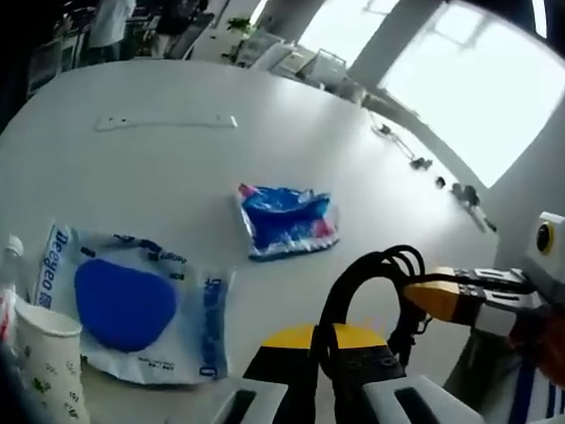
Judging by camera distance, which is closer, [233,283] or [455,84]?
[233,283]

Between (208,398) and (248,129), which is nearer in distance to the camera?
(208,398)

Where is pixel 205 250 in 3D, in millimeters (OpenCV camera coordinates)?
(-82, 39, 224)

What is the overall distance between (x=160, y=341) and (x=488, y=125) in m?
2.47

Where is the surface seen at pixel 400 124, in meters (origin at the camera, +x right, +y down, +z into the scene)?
(1.234, -0.994, 2.042)

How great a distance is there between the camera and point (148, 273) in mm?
171

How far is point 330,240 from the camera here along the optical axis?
0.966ft

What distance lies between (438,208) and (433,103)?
1916mm

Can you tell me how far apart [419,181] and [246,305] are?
75.0 cm

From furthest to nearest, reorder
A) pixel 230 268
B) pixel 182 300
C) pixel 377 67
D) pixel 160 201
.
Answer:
pixel 377 67
pixel 160 201
pixel 230 268
pixel 182 300

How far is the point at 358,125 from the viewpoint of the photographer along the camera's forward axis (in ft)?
2.76

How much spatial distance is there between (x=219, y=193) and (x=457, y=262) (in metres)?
0.57

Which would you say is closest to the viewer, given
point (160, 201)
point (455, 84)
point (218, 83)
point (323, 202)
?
point (160, 201)

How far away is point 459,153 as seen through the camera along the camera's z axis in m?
1.59

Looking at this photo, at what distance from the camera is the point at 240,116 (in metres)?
0.47

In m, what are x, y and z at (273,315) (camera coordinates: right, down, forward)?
(-0.011, 0.100, 0.201)

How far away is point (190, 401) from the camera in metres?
0.12

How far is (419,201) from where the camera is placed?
562 mm

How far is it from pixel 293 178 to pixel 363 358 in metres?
0.33

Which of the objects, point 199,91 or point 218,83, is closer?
point 199,91

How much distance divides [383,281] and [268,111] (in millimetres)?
486

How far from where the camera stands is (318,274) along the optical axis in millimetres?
256

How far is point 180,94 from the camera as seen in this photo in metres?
0.46
